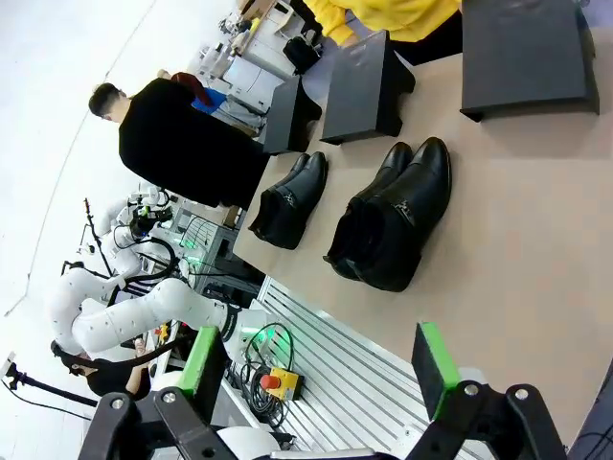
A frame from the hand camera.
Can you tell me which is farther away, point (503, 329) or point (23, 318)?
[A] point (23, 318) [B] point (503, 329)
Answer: A
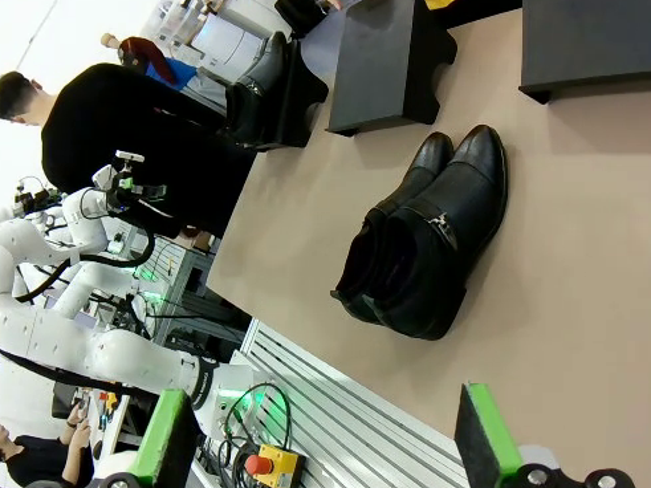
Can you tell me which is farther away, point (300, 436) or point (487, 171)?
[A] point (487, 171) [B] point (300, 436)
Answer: B
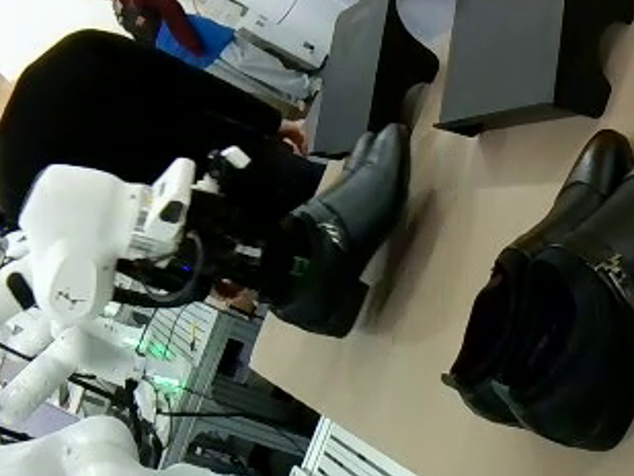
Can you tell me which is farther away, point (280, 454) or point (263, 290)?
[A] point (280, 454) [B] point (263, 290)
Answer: A
